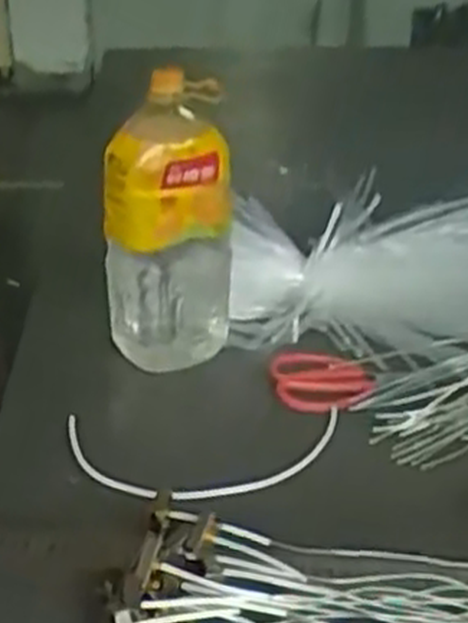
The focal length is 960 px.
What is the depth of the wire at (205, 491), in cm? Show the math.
Edges: (67, 438), (335, 431)
Real size ~ 24.2 cm
Size in pixels = sqrt((335 - 67)**2 + (438 - 431)**2) = 268 px
Depth = focal length * real size / size in pixels = 960 * 24.2 / 268 = 86.7 cm
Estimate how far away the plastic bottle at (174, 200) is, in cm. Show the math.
Edges: (167, 67), (167, 372)
Real size ~ 30.0 cm
Size in pixels = 372 - 67 = 305 px
Depth = focal length * real size / size in pixels = 960 * 30.0 / 305 = 94.4 cm
